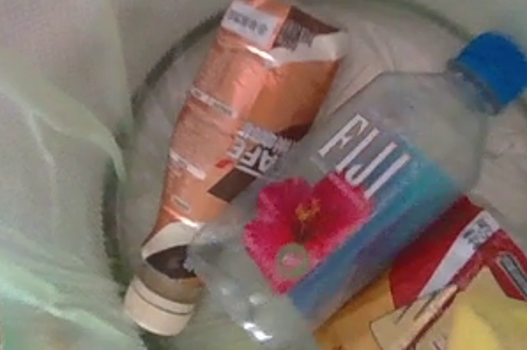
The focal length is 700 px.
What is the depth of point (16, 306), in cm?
24.0
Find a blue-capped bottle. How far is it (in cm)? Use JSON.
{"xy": [260, 271], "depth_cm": 28.7}
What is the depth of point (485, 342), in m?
0.082
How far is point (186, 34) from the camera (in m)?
0.357
